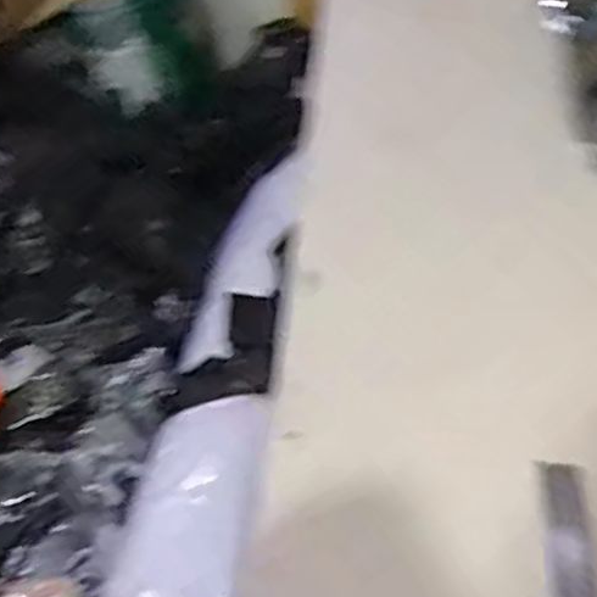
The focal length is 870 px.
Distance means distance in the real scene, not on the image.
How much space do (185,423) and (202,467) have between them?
4.14 inches

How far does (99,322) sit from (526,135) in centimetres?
110.8

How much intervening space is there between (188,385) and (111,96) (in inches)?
32.79

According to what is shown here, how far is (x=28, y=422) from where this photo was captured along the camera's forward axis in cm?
164.9

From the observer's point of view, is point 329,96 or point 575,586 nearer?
point 575,586

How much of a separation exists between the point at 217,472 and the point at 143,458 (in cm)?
18.5

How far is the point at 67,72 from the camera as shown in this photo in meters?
2.288

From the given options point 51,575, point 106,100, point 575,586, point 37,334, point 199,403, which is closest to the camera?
point 575,586

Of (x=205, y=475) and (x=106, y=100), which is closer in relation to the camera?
(x=205, y=475)

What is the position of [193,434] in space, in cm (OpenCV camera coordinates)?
(-18.1, 23.2, 149.4)

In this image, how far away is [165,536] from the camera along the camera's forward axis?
137.4cm

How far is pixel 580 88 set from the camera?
2.999 feet

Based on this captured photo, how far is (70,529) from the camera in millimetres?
1455

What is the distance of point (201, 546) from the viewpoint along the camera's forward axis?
1.306 m

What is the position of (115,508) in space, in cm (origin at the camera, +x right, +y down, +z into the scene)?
(-31.7, 36.2, 151.0)

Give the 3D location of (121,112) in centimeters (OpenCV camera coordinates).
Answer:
(-43.6, -45.7, 210.6)

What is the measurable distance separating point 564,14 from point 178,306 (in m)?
1.030

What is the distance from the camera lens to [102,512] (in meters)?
1.493

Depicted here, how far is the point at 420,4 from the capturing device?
1.428 meters

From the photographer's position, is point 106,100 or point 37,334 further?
point 106,100

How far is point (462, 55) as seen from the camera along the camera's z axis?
1452 millimetres

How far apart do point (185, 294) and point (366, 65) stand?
602mm

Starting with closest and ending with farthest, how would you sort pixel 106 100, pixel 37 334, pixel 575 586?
pixel 575 586 < pixel 37 334 < pixel 106 100
